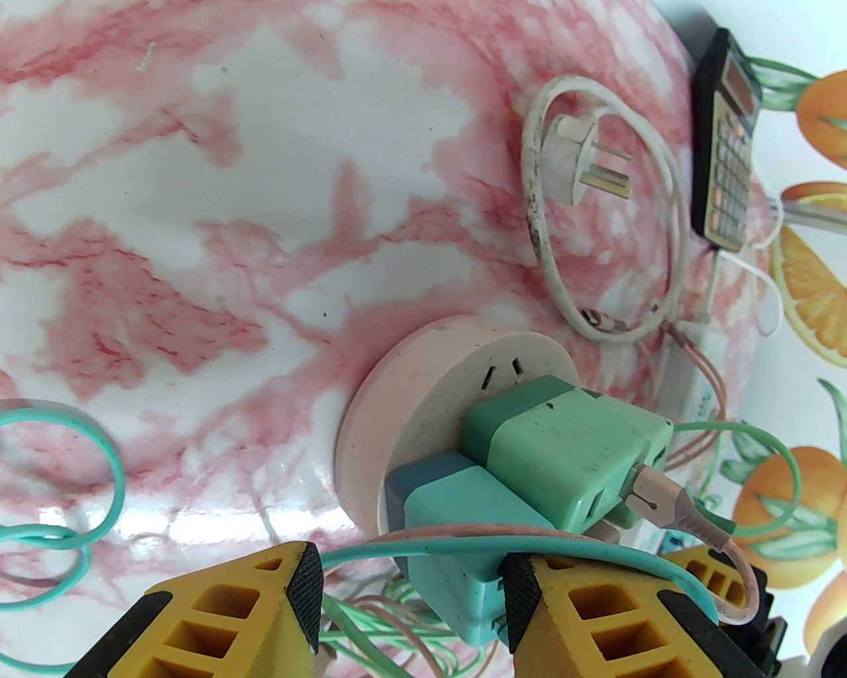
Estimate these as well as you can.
How far should the hand move laterally to line up with the loose white plug at x=575, y=159? -> Right: 7.9 cm.
How far away from the fingertips is the mint charger at x=569, y=443? -> 5.7 cm.
Determine whether the teal charger at x=465, y=498 is positioned to the right of the gripper in the frame. -> Yes.
Find: distance between gripper tips and the round socket at x=423, y=390. -> 4.8 cm.
Find how much the loose white plug at x=575, y=159 is above or below the end effector axis, per the wrist camera. -> Up: 7.4 cm.
How far is it, along the gripper's heading, from the fingertips to the teal charger at x=465, y=498? -> 1.9 cm.
